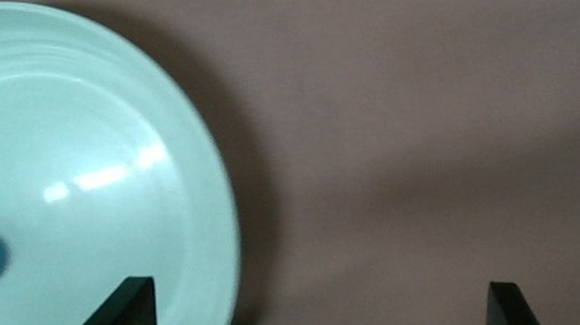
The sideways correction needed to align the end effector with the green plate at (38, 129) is 0.13 metres left.
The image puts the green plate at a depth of 0.25 metres.
